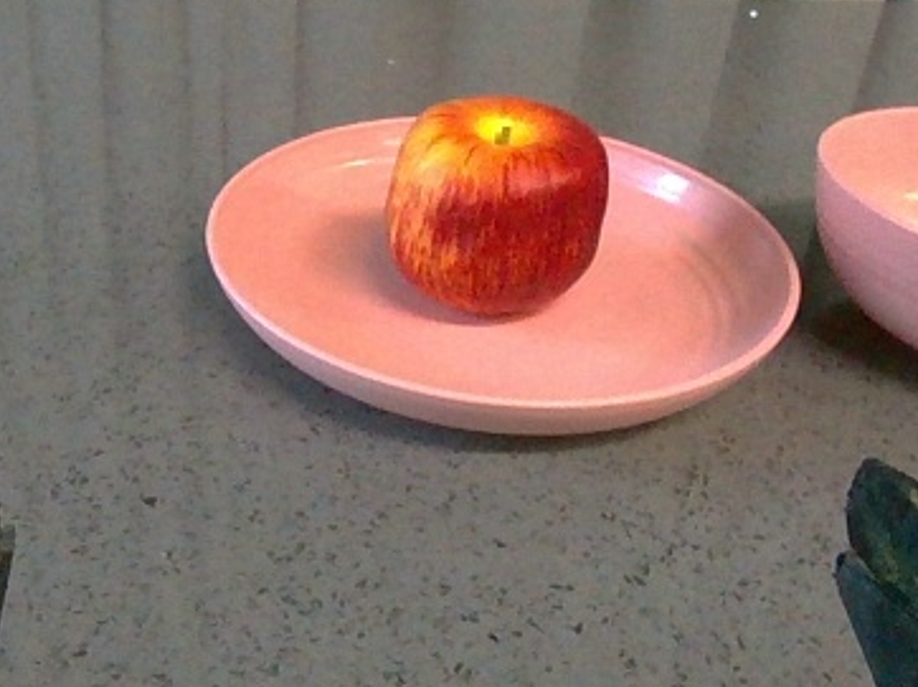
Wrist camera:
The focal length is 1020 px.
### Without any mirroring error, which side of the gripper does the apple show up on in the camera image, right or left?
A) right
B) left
A

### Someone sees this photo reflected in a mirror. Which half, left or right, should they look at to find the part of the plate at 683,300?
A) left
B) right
A

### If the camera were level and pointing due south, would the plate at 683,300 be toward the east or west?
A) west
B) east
A

